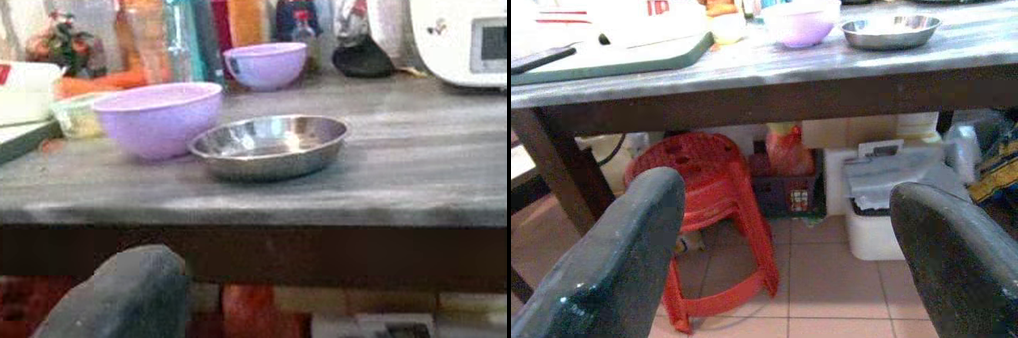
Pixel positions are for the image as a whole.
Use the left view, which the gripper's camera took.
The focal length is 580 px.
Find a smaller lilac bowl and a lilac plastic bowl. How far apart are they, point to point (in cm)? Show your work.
Smaller lilac bowl: pixel (267, 62), depth ≈ 89.7 cm
Lilac plastic bowl: pixel (158, 117), depth ≈ 57.1 cm
Difference across the image ≈ 17.6 cm
Depth difference = 89.7 − 57.1 = 32.6 cm
Distance = √(difference across the image² + depth difference²) = √(17.6² + 32.6²) = 37.0 cm
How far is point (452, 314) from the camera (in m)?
1.037
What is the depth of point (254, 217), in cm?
46.7
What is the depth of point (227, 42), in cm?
101.9
